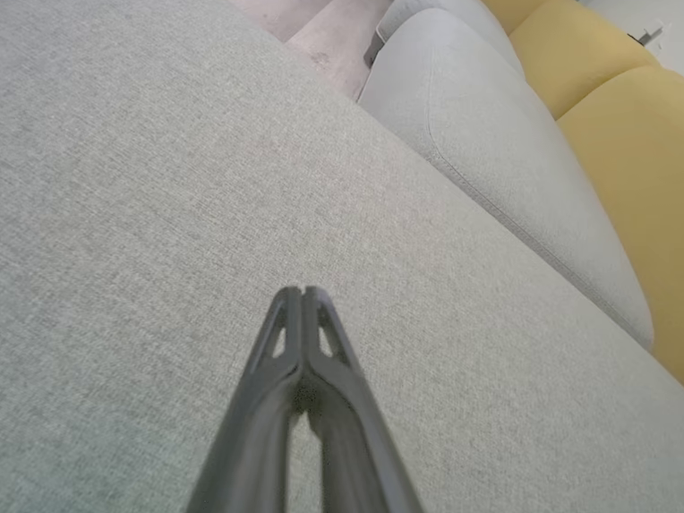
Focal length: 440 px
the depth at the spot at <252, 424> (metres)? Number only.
0.065
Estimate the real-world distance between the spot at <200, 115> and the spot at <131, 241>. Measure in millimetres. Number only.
101
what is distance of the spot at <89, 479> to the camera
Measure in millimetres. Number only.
115
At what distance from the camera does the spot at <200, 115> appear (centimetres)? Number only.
23.3
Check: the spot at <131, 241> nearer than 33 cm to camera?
yes
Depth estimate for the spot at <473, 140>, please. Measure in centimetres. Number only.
65.8
